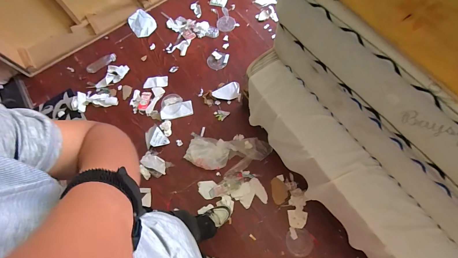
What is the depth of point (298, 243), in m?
1.201
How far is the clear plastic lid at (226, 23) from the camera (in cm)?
172.1
